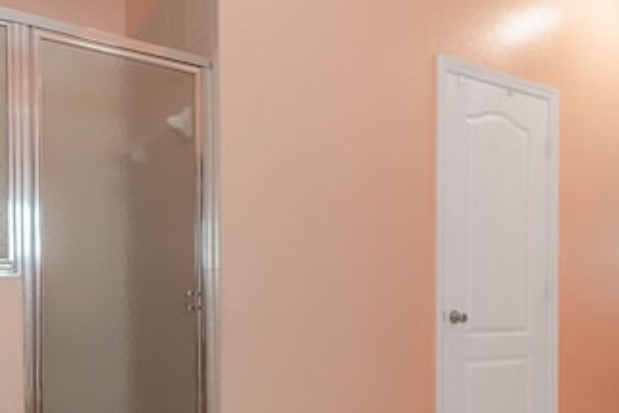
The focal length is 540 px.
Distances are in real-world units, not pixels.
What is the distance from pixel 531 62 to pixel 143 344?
2.56 m

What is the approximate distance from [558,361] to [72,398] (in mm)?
2594

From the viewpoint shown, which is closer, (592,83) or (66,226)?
(66,226)

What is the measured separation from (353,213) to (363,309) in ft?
1.42

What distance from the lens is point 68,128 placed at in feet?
6.18

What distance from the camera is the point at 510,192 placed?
305 cm

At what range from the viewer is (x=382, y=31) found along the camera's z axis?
2.69 m

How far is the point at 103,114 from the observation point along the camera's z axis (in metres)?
1.98

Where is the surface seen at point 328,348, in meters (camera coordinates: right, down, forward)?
(0.07, 0.62, 2.31)

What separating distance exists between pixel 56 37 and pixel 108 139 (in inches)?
15.3

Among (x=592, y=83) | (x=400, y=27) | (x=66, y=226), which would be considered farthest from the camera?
(x=592, y=83)

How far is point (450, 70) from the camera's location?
2.89 metres

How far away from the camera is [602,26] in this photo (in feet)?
12.2

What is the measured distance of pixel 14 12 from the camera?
1.81m

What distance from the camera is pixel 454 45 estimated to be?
2.95m

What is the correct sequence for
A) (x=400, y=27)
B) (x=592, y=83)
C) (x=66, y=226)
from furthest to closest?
(x=592, y=83), (x=400, y=27), (x=66, y=226)

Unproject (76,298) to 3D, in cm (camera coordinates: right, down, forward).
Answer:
(-85, 33, 181)

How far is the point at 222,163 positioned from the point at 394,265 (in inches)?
38.5

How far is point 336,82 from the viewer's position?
2.50m

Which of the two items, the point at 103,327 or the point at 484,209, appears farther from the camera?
the point at 484,209

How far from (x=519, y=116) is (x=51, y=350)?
2.60 m

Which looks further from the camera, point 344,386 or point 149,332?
point 344,386

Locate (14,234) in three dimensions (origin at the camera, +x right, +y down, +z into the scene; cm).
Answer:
(-100, 9, 168)
